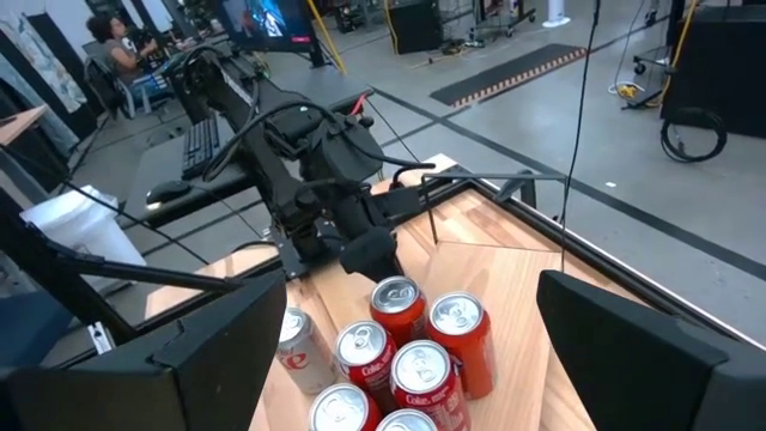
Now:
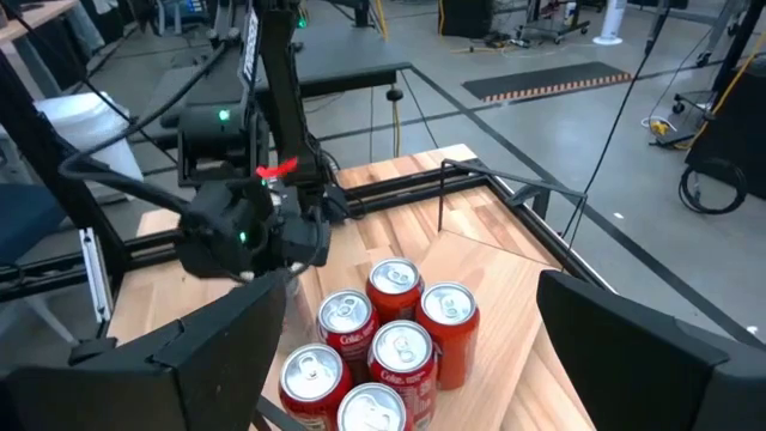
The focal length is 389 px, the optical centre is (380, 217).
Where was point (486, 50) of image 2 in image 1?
[445, 58]
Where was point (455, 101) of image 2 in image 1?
[426, 113]
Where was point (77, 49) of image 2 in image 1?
[54, 151]
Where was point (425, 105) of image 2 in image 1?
[397, 125]
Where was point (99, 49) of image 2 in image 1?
[76, 146]
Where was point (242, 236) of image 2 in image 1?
hidden
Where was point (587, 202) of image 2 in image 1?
[576, 179]
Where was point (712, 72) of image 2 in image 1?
[662, 28]
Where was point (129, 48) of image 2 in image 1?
[105, 138]
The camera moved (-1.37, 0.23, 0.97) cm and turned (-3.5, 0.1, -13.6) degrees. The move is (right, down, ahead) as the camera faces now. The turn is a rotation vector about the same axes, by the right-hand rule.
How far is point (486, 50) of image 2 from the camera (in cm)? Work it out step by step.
Match in image 1: (445, 58)
Lens distortion: small
Without the rotation = (445, 58) rotated by (3.5, -0.1, 13.6) degrees = (485, 50)
Disparity in x = 485 - 486 = -1 px, too small to triangulate
Depth by eye ≈ 420.0 cm
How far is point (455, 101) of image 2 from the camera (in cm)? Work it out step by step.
Match in image 1: (426, 113)
Lens distortion: small
Without the rotation = (426, 113) rotated by (3.5, -0.1, 13.6) degrees = (453, 101)
Disparity in x = 453 - 455 = -2 px, too small to triangulate
Depth by eye ≈ 321.7 cm
